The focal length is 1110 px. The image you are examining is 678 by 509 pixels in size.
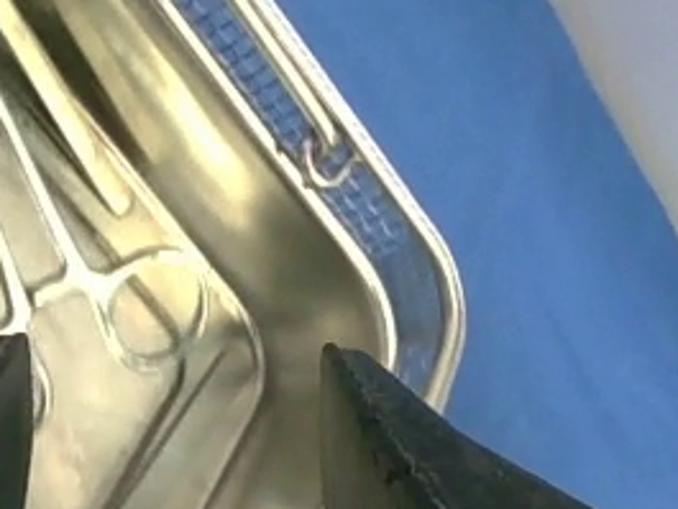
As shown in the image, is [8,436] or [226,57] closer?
[8,436]

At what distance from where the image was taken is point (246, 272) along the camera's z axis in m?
0.33

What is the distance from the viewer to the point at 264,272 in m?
0.33

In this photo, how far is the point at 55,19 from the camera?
283 mm

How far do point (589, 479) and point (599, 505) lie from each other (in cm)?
1.3

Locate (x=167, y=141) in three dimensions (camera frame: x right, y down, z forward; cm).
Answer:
(-4.8, -3.1, 30.4)

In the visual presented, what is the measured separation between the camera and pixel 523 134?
0.52m

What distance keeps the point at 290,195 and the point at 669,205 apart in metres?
0.42

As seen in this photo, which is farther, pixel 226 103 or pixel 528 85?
pixel 528 85

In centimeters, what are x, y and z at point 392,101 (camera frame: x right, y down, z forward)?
(2.0, -6.0, 43.9)

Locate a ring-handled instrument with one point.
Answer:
(90, 264)

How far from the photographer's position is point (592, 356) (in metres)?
0.53

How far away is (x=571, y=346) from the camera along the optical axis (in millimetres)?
512

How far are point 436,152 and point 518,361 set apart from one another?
92mm

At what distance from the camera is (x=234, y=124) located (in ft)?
0.96

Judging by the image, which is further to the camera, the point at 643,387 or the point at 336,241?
the point at 643,387

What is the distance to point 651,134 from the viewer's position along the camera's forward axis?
646mm

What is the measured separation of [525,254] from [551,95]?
10.0cm
